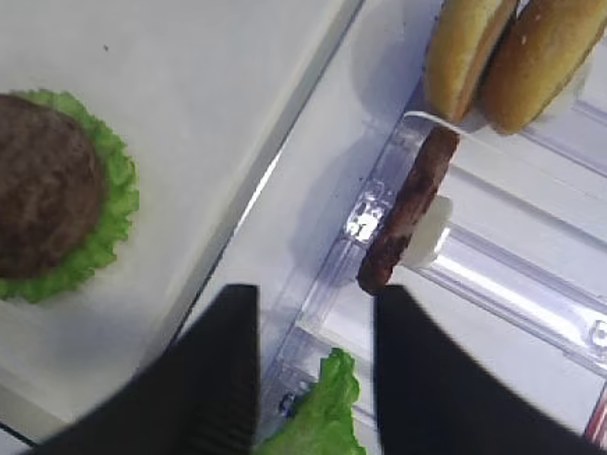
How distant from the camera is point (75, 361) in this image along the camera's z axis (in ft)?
1.278

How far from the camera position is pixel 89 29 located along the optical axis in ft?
1.329

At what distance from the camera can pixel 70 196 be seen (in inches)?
14.07

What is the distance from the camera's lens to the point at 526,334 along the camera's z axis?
0.384 m

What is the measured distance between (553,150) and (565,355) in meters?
0.116

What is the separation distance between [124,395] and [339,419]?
225 millimetres

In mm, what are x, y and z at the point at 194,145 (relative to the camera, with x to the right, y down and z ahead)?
(-64, -48, 398)

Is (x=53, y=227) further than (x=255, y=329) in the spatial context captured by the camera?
Yes

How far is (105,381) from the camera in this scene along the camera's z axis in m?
0.388

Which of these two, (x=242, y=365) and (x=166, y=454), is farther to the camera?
(x=242, y=365)

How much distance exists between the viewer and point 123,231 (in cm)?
37.3

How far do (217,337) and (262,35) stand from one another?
33.2 cm

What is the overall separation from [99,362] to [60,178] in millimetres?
106

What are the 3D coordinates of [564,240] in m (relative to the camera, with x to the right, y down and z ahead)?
(0.149, 0.007, 0.388)

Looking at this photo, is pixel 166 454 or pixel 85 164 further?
pixel 85 164

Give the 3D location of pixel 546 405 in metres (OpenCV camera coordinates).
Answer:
(0.134, 0.097, 0.380)

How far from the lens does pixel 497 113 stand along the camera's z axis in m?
0.332

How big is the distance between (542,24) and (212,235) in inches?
8.22

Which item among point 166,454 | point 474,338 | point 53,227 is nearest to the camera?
point 166,454

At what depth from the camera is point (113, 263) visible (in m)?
0.393

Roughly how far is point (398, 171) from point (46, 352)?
22.3 cm

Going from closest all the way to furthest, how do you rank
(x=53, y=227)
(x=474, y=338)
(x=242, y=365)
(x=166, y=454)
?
(x=166, y=454) → (x=242, y=365) → (x=53, y=227) → (x=474, y=338)

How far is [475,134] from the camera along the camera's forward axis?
395 millimetres
